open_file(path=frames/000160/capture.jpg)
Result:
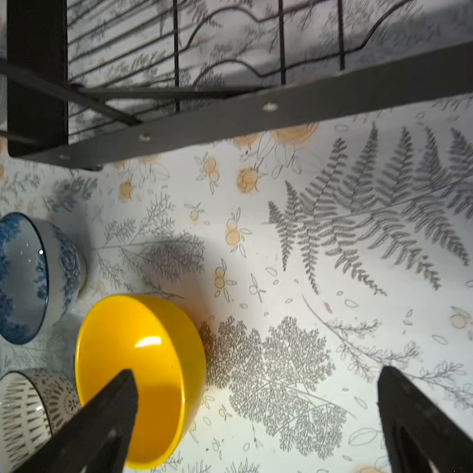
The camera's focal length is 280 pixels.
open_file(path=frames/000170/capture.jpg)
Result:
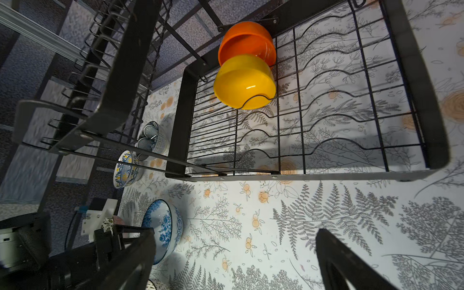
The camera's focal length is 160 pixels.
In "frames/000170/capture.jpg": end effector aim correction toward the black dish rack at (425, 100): Right: 0.196 m / up: 0.052 m
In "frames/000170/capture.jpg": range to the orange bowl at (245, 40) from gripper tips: 0.334 m
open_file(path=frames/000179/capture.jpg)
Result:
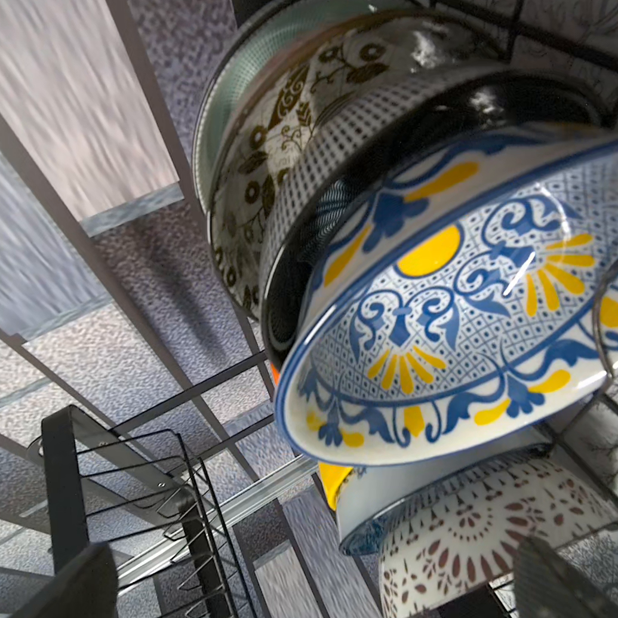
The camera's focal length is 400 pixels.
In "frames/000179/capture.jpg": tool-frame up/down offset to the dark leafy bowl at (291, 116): Up: 0.088 m
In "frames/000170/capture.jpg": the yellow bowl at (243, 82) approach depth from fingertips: 0.264 m
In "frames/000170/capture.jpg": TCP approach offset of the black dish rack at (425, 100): 0.108 m
